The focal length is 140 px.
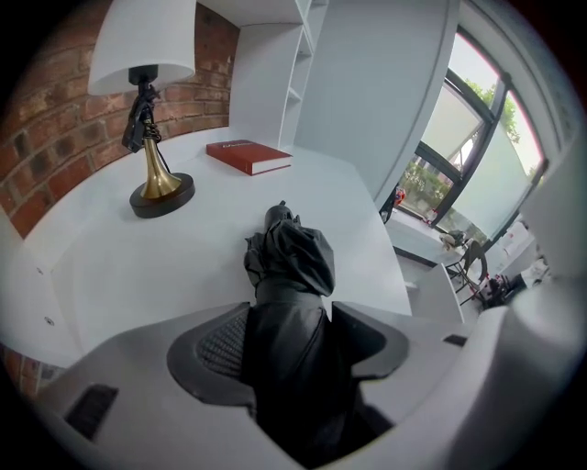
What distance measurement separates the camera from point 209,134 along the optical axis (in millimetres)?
396

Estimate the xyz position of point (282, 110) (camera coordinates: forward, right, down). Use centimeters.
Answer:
(40.2, -4.1, -44.6)

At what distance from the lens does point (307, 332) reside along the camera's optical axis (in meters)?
0.081

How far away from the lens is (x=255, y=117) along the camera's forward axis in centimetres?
43.2

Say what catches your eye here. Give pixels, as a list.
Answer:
- dark fabric (292,262)

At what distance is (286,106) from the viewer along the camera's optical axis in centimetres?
57.5

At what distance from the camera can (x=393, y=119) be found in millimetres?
688

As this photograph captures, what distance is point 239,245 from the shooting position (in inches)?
7.26

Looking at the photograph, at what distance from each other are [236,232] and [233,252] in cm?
3.7

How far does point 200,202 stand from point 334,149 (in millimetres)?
1055

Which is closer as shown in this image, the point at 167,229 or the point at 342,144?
the point at 167,229

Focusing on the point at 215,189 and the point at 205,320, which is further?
the point at 215,189

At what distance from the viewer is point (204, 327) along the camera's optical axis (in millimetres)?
62

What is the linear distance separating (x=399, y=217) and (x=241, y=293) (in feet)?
5.493

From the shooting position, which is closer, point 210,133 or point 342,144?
point 210,133

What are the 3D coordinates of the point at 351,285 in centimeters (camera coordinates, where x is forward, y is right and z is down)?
(17.7, 8.0, 7.0)

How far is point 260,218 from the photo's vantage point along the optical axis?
0.233m

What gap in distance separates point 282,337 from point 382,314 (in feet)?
0.218
